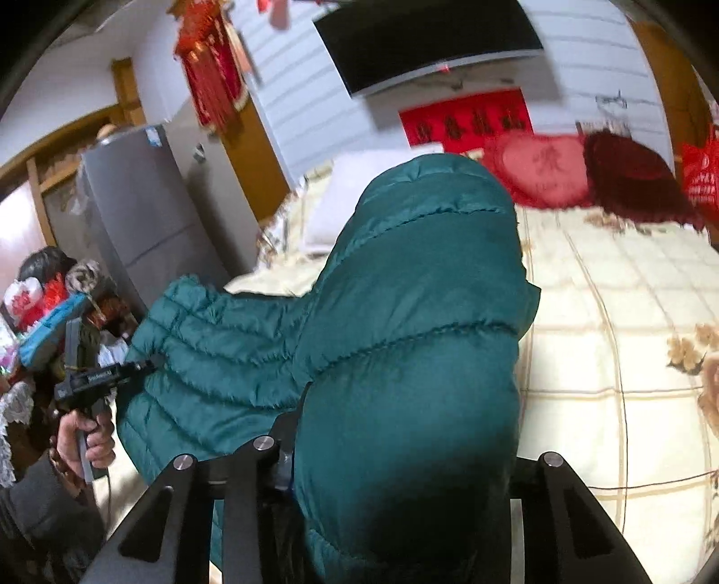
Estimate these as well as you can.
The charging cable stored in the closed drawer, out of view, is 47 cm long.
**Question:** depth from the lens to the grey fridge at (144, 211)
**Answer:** Looks like 92.8 cm.

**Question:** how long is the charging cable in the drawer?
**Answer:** The charging cable is 47 cm long.

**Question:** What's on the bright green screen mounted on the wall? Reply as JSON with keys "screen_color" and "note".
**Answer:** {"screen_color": "black", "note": "The wall-mounted screen is black, not bright green, and shows no visible picture."}

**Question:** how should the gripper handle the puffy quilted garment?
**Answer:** Grip gently, avoid snagging the fabric.

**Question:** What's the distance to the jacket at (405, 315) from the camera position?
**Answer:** Roughly 7.5 cm.

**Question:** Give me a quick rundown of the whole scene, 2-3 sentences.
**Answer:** A green quilted garment is being held up over a bed with a cream, checked cover, with black gripper jaws in the foreground. A hand at the left holds another black gripper device against the garment. Behind are a grey fridge, a wall-mounted screen, red decorations and a cluttered pile of items.

